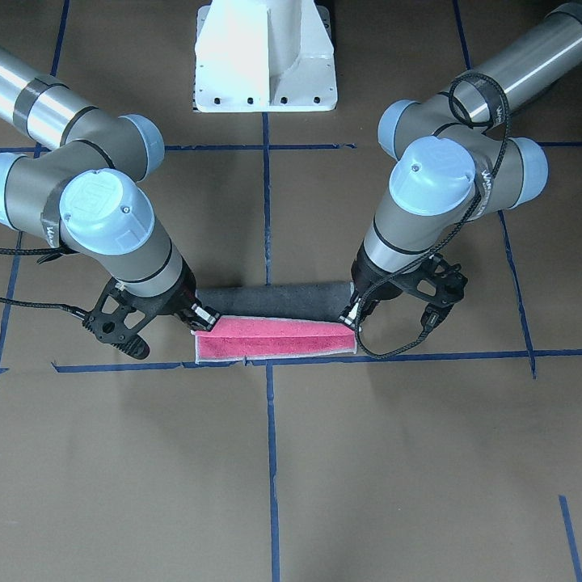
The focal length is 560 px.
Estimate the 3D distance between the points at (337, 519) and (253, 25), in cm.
79.1
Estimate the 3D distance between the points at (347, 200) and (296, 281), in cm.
18.4
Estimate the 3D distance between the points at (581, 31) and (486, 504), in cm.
63.4
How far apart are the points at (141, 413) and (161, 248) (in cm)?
31.4
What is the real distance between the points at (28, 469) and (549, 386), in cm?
75.3
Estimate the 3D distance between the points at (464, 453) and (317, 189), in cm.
48.7
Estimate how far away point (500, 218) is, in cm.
95.9
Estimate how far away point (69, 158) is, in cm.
59.2
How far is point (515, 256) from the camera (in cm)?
92.7
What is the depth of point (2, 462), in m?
0.760
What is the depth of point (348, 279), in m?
0.888
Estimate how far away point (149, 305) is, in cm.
63.8
